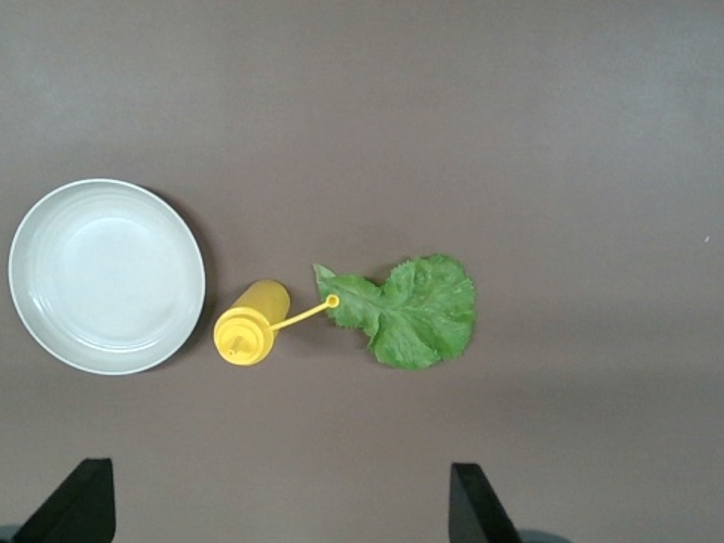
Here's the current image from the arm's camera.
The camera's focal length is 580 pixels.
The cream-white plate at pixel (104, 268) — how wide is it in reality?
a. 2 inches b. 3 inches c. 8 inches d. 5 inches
c. 8 inches

